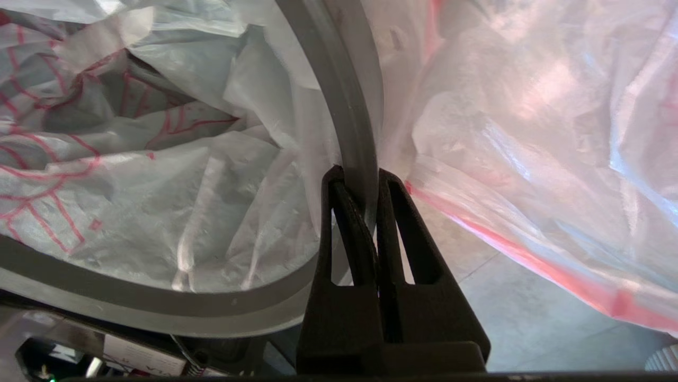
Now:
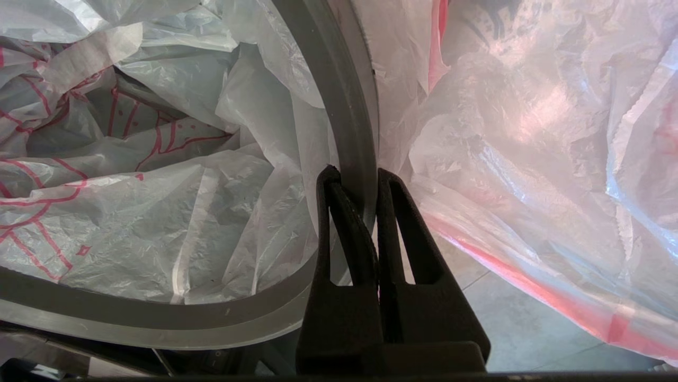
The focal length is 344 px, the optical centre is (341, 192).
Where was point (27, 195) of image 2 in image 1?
[43, 168]
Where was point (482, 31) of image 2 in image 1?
[483, 5]
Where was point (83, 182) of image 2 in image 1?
[96, 158]
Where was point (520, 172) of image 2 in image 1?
[524, 149]
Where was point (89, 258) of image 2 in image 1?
[100, 232]
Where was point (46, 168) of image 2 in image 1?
[61, 143]
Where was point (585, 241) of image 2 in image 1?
[588, 216]
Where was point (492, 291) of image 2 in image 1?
[499, 276]
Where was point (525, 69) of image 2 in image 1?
[527, 44]
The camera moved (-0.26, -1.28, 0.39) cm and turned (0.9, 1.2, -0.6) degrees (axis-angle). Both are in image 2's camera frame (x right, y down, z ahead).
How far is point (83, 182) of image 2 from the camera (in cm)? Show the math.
Match in image 1: (96, 158)
Lens distortion: small
Corrected for the turn = (96, 158) rotated by (-0.9, -1.2, 0.6) degrees = (86, 160)
Parallax in y = 160 - 182 = -22 px
Pixels from centre = 160 - 192 = -32 px
Depth = (focal length × move down - pixels from centre × move ahead) / parallax = (344 × (-1.28) - (-32) × 0.39) / (-22) = (-440.32 - (-12.48)) / (-22) = -427.84 / (-22) = 19.4 cm
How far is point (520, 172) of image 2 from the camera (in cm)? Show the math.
Match in image 1: (524, 149)
Lens distortion: small
Corrected for the turn = (524, 149) rotated by (-0.9, -1.2, 0.6) degrees = (515, 157)
Parallax in y = 157 - 172 = -15 px
Pixels from centre = 157 - 192 = -35 px
Depth = (focal length × move down - pixels from centre × move ahead) / parallax = (344 × (-1.28) - (-35) × 0.39) / (-15) = (-440.32 - (-13.65)) / (-15) = -426.67 / (-15) = 28.4 cm
